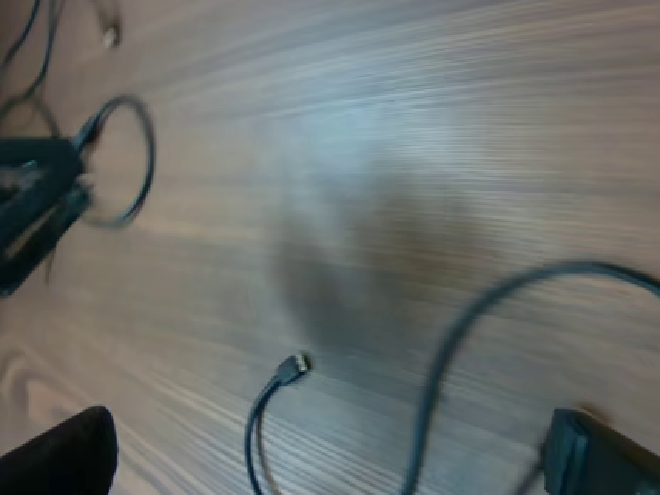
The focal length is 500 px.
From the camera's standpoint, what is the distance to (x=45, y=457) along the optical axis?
7.3cm

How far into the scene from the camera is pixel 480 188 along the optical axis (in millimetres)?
275

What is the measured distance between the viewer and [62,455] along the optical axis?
77 millimetres

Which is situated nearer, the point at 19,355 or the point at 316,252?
the point at 316,252

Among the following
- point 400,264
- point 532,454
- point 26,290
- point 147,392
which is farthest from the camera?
point 26,290

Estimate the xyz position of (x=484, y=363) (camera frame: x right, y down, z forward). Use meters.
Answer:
(0.086, 0.064, 0.274)

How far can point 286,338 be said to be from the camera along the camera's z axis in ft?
1.211

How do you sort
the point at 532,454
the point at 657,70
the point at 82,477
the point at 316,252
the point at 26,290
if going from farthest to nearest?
the point at 26,290
the point at 316,252
the point at 532,454
the point at 657,70
the point at 82,477

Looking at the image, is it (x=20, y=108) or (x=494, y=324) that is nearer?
(x=494, y=324)

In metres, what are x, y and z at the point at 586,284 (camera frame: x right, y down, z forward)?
(0.126, 0.018, 0.241)

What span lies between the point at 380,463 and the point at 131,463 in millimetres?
311

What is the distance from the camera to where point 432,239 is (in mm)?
294

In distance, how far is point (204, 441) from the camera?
0.431 m

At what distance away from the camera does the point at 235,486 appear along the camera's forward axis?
407 mm

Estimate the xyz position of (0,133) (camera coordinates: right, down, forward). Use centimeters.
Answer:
(-47.3, -16.4, 72.5)

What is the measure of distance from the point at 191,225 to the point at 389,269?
205 mm

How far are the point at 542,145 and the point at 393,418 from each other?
18.3 centimetres

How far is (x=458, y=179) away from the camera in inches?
11.14

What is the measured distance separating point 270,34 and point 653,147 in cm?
27.2

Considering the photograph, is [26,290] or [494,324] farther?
[26,290]

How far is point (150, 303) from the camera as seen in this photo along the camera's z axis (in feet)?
1.582

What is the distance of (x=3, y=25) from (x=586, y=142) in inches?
31.70

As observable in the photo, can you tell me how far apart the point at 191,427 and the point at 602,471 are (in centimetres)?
41.9
